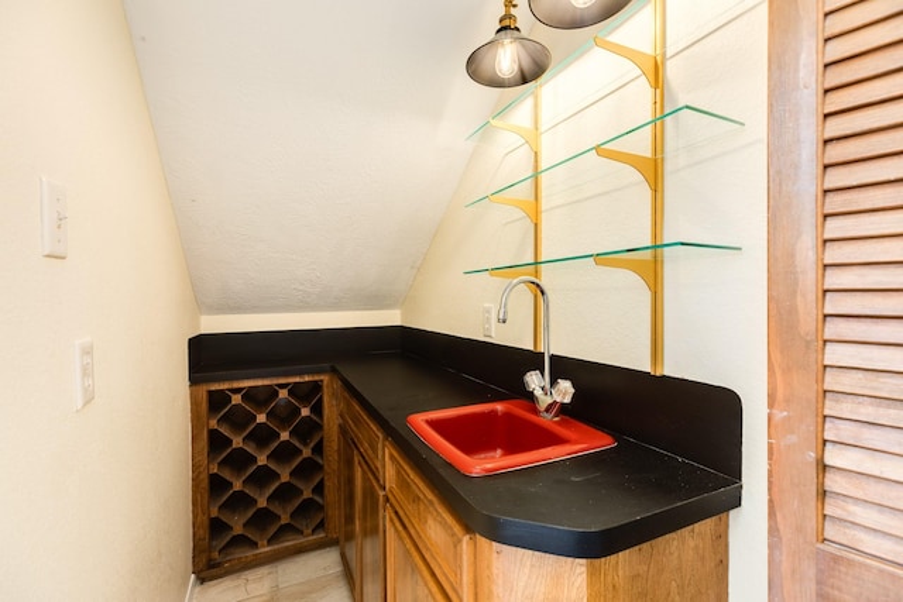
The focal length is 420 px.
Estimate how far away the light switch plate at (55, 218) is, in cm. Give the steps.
Opposite edges: (52, 181), (55, 258)
Actual size ≈ 12.9 cm
Size in pixels = √((55 - 52)² + (258 - 181)²) = 77 px
Depth = focal length × actual size / size in pixels = 420 × 12.9 / 77 = 70.4 cm
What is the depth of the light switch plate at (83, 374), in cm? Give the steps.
Opposite edges: (83, 339), (85, 407)
Actual size ≈ 12.9 cm
Size in pixels = √((85 - 83)² + (407 - 339)²) = 68 px
Depth = focal length × actual size / size in pixels = 420 × 12.9 / 68 = 79.7 cm
